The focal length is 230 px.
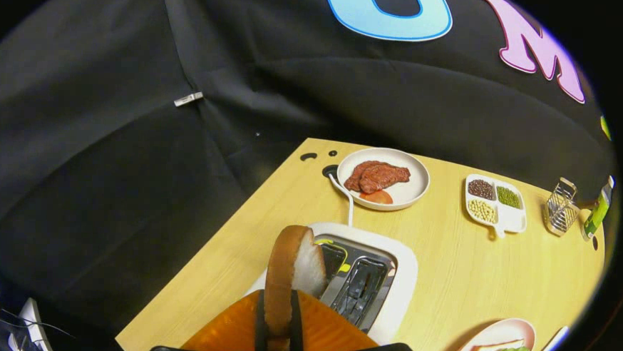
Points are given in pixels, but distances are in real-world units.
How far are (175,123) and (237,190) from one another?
402mm

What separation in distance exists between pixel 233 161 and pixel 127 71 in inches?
21.50

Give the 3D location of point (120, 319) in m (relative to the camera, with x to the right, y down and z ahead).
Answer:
(-0.633, 0.544, 0.432)

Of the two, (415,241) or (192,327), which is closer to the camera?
(192,327)

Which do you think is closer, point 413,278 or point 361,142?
point 413,278

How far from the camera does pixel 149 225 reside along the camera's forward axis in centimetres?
58.1

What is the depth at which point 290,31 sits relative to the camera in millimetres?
541

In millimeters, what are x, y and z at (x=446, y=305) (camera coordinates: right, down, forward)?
(211, 207, 251)

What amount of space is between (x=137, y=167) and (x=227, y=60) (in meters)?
0.480

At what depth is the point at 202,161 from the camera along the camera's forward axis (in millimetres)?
742

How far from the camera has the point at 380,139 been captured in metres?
0.668

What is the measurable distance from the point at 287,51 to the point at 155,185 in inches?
23.76

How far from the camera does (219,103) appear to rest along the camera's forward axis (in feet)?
2.385

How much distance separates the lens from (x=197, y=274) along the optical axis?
1.172 feet

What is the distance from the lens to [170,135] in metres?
0.621

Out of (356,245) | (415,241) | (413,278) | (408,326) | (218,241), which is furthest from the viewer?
(218,241)

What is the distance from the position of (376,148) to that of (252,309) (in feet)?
1.809

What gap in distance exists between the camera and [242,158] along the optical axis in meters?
0.861

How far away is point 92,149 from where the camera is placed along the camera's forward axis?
0.406 m

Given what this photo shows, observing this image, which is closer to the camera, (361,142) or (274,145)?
(361,142)

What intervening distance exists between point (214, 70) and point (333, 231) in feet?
2.394

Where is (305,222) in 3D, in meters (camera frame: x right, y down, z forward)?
(-0.011, 0.104, 0.447)

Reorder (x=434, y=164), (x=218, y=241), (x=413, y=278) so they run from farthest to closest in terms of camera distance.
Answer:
1. (x=434, y=164)
2. (x=218, y=241)
3. (x=413, y=278)
